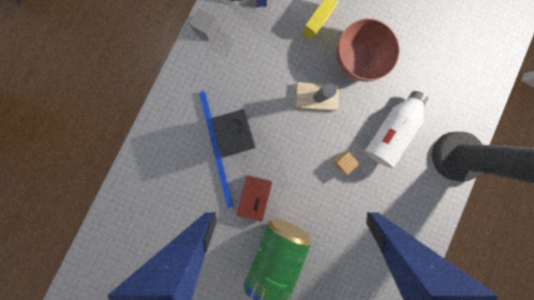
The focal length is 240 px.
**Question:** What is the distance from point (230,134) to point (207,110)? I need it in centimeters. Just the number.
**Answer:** 8.0

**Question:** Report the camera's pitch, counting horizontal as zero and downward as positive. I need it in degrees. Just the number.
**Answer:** 86

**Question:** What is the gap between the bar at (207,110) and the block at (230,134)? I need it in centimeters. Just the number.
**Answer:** 0.9

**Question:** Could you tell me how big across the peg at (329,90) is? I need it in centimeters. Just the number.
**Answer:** 2.2

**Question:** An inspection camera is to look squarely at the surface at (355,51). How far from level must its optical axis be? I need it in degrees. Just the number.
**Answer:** 90

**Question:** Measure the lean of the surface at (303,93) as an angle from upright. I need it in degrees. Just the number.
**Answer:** 90

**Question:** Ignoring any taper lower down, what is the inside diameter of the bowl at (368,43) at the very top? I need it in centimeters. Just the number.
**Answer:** 9.8

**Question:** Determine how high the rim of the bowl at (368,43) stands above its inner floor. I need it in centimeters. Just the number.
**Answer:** 4.8

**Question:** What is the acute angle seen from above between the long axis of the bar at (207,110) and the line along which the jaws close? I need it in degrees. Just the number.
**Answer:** 76

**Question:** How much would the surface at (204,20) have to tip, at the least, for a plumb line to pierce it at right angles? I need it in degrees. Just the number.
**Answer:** 0

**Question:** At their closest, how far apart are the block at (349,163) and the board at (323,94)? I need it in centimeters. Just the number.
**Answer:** 7.3

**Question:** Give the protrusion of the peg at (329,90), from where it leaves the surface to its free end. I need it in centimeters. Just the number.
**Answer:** 5.8

